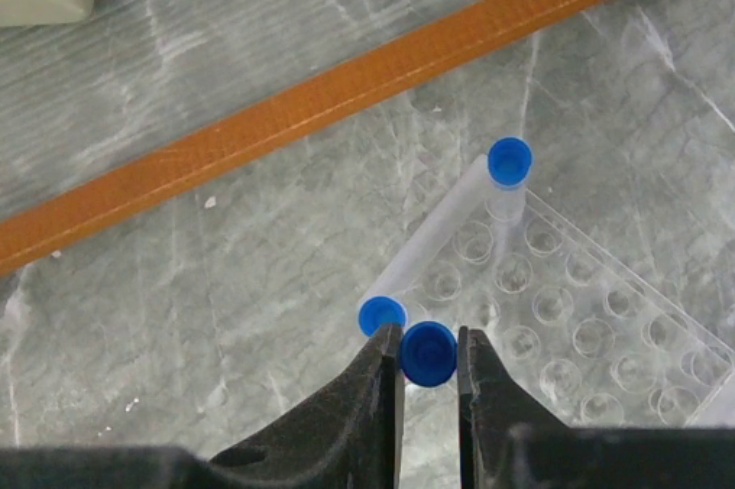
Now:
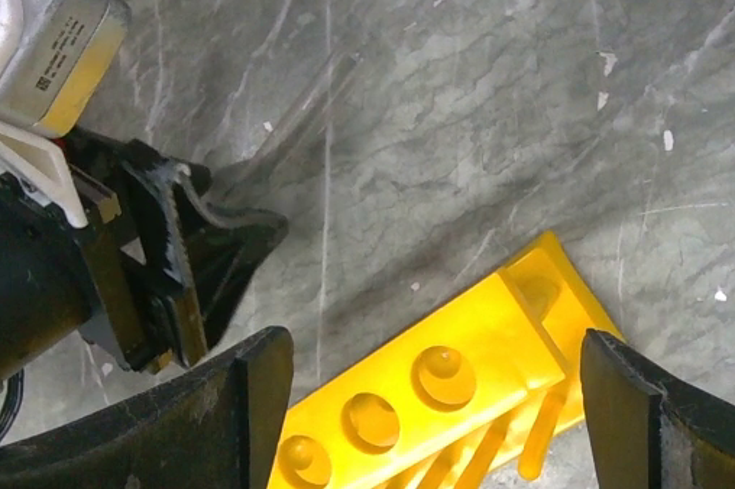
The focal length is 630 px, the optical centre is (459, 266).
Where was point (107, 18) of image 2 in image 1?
moved
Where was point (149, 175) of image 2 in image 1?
moved
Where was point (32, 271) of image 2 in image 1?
moved
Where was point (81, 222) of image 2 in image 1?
moved
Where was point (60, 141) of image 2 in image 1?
moved
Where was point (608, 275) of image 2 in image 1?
out of view
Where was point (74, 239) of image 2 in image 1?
moved
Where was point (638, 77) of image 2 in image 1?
hidden
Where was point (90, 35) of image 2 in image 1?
moved
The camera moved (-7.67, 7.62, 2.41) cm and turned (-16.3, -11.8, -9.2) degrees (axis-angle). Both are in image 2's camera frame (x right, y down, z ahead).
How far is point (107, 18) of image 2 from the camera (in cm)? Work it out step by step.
Same point in image 1: it moved, so can't triangulate
Depth by eye ≈ 16.4 cm
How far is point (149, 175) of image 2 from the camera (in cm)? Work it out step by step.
Same point in image 1: it moved, so can't triangulate
Depth by eye ≈ 19.2 cm
